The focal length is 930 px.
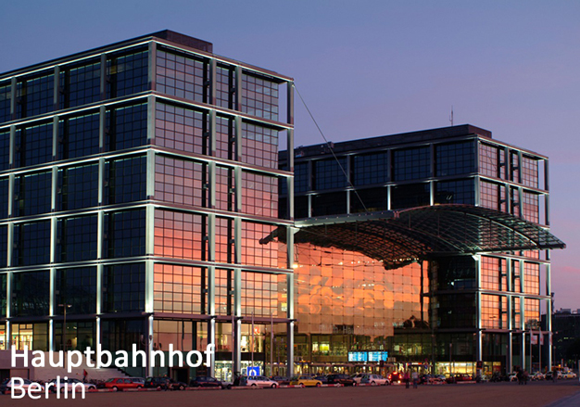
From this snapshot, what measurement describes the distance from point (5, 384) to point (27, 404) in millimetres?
27607

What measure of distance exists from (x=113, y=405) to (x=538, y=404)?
25120 mm

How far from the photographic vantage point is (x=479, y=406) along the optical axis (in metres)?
53.4

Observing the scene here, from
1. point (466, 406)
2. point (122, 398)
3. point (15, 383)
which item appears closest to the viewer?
point (466, 406)

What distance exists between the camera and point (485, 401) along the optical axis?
59.5 meters

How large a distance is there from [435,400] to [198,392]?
79.7 feet

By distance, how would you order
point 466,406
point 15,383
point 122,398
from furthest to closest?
point 15,383, point 122,398, point 466,406

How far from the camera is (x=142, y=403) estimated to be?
181ft

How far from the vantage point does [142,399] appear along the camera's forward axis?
2463 inches

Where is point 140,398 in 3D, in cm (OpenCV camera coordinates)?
(-1037, 1349, 6431)

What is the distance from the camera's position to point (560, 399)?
2502 inches

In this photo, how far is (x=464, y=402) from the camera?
57.9m

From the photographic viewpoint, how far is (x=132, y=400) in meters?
59.1

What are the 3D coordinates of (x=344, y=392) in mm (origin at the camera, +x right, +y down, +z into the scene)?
(4542, 15837, 77750)

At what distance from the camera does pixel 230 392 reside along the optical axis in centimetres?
7744

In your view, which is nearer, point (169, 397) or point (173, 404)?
point (173, 404)

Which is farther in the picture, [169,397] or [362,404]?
[169,397]

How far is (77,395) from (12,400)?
943cm

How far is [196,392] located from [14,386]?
15.2 meters

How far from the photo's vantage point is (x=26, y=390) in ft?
256

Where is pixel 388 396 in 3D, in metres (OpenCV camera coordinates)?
(7.30, 14.25, 68.62)

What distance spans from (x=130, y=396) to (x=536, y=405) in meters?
29.8
